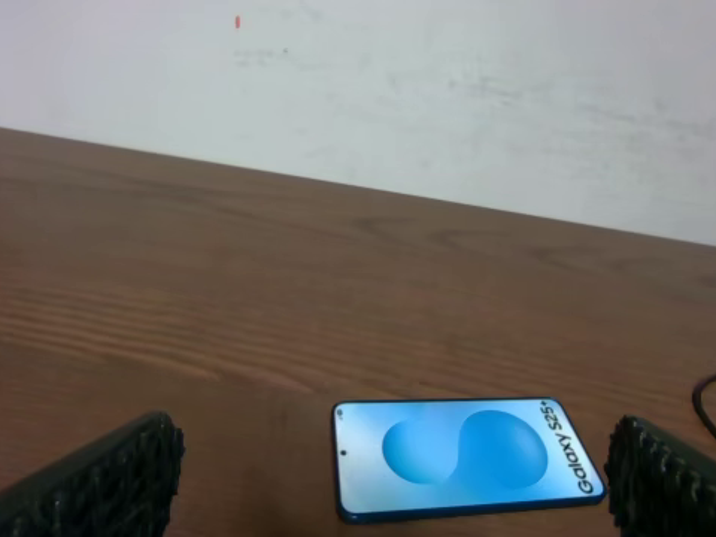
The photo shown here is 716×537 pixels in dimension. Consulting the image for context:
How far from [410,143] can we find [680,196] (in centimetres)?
34.4

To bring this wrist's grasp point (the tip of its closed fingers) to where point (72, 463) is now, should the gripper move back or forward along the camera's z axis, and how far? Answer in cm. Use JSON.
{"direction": "back", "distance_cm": 2.2}

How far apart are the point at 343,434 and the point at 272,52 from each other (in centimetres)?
43.3

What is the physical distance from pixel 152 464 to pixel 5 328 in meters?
0.32

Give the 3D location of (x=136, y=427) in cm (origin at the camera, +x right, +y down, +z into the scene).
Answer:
(-3.8, 2.7, 8.6)

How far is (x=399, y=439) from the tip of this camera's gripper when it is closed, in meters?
0.21

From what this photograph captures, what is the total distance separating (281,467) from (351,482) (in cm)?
4.0

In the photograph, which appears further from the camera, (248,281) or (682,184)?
(682,184)

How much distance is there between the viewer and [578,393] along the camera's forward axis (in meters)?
0.34

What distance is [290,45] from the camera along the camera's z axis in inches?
21.23

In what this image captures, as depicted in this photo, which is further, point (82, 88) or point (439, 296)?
point (82, 88)

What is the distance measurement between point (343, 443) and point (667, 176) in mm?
522

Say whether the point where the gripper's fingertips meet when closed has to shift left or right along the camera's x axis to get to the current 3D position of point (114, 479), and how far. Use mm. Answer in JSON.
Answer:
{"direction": "left", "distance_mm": 45}

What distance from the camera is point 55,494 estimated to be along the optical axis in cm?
6.6

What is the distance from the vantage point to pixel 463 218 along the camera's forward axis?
1.883 feet

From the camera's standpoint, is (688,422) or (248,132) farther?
(248,132)

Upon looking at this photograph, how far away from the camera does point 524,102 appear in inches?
21.18

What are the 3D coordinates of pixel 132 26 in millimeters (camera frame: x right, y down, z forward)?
(-246, -266, 549)

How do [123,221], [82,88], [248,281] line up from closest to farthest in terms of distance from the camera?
[248,281]
[123,221]
[82,88]

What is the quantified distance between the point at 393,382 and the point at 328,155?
0.35 metres

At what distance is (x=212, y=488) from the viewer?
259mm

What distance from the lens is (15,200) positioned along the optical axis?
48.7 centimetres

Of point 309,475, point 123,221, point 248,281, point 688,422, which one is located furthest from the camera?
point 123,221

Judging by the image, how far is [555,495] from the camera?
265 mm

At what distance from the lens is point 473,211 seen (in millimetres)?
595

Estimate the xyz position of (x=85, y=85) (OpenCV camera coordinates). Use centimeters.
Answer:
(-31.6, -21.3, 59.0)

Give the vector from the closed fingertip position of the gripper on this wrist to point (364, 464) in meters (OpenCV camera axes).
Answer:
(-0.003, 0.076, 0.177)
